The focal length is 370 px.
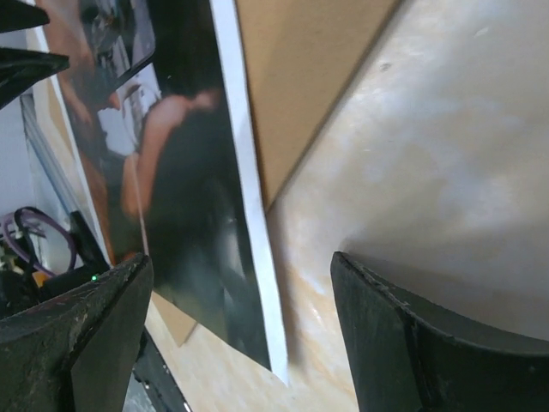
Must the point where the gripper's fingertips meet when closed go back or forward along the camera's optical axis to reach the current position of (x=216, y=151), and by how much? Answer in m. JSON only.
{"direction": "forward", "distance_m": 0.037}

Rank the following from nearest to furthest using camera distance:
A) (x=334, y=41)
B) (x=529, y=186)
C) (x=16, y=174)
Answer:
(x=529, y=186)
(x=334, y=41)
(x=16, y=174)

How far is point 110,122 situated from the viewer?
0.923 ft

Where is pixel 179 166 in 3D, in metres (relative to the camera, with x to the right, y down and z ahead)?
(-0.057, -0.024, 0.219)

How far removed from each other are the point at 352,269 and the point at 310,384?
94 mm

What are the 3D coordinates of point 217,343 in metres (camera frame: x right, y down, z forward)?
(-0.041, 0.099, 0.263)

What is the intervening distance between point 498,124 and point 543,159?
1.3 cm

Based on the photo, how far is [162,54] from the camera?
0.639 ft

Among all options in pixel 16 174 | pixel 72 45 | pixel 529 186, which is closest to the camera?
pixel 529 186

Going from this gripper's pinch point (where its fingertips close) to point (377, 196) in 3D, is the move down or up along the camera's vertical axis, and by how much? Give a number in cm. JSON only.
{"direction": "up", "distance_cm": 2.5}

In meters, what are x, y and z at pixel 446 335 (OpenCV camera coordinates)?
(0.033, 0.025, 0.073)

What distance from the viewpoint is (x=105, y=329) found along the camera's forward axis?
0.096 meters

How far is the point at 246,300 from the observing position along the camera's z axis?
0.210 meters

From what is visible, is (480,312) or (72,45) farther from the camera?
(72,45)

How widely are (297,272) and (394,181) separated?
2.73 inches

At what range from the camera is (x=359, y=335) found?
4.66 inches

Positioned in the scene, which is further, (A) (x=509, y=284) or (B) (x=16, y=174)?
(B) (x=16, y=174)

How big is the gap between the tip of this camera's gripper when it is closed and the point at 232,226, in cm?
5.0

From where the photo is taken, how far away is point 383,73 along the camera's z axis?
0.366ft

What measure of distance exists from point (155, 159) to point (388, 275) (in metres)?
0.169

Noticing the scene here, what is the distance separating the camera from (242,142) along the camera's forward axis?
0.550 ft

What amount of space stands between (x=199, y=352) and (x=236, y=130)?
0.666ft

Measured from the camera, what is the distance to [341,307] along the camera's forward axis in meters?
0.142

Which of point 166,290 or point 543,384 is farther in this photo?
point 166,290

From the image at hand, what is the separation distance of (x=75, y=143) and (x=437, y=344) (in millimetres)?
393

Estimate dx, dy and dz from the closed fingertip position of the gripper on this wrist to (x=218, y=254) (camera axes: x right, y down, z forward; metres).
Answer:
(-0.020, 0.007, 0.069)

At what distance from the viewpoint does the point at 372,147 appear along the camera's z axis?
0.401 feet
